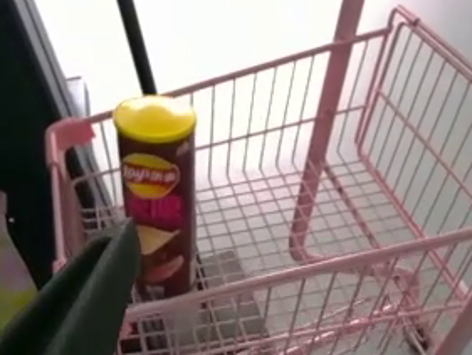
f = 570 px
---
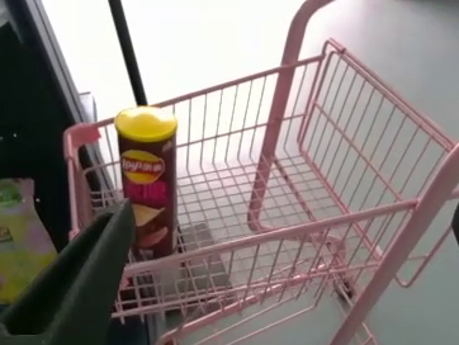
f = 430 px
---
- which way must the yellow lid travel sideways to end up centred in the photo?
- Right.
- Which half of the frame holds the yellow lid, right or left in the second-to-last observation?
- Left.
